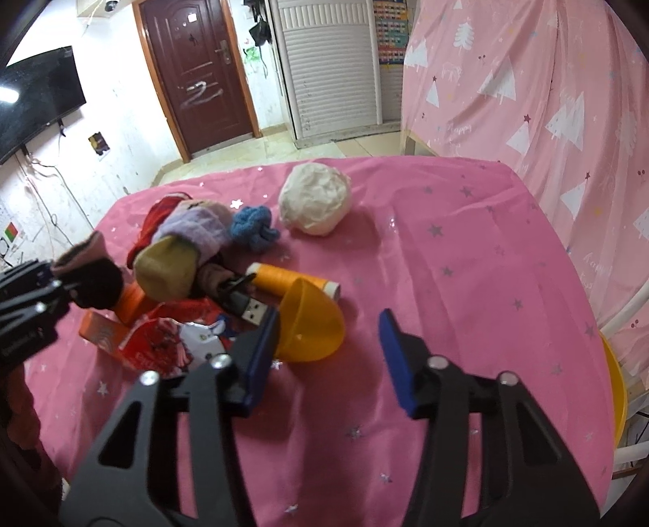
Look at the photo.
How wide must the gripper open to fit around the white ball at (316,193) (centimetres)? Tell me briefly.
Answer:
The white ball at (316,193) measures 5 cm across.
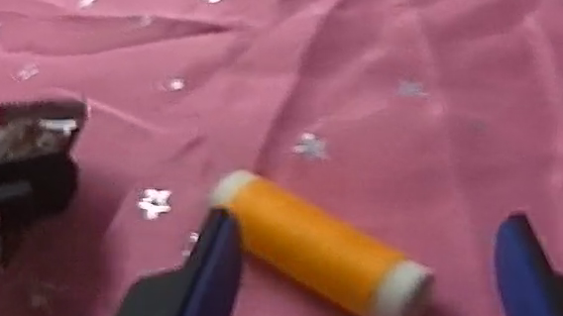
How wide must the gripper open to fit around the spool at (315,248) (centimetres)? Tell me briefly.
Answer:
The spool at (315,248) measures 2 cm across.
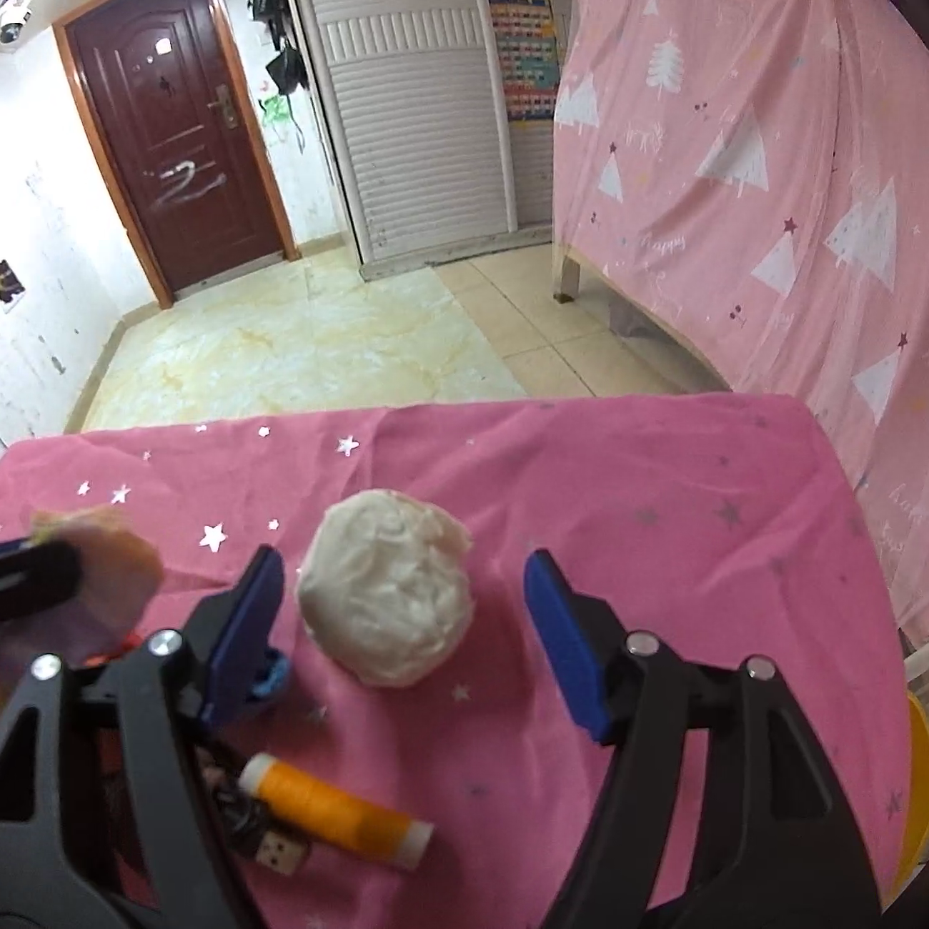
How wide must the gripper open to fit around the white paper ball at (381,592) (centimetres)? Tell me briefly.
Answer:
The white paper ball at (381,592) measures 5 cm across.
